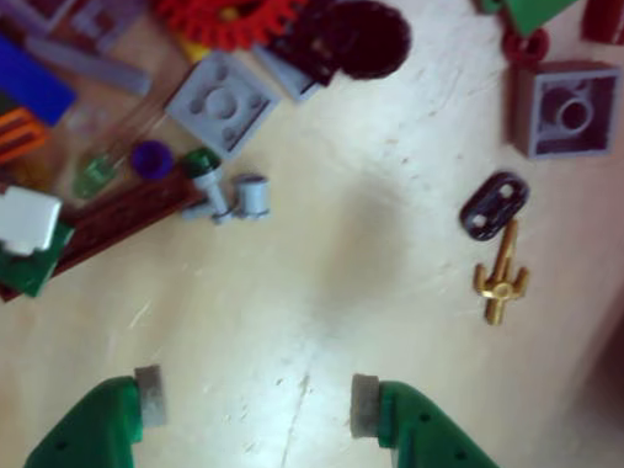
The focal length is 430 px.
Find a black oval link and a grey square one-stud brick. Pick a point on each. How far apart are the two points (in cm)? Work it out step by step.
Black oval link: at (494, 206), depth ~ 15.5 cm
Grey square one-stud brick: at (566, 106), depth ~ 13.7 cm
Gap in the image plane ~ 3.2 cm
Depth gap = 15.5 - 13.7 = 1.8 cm
Straight-line distance = sqrt(gap in the image plane**2 + depth gap**2) = sqrt(3.2**2 + 1.8**2) = 3.7 cm
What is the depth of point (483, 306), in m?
0.168
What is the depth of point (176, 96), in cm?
13.3
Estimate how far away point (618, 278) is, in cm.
16.6
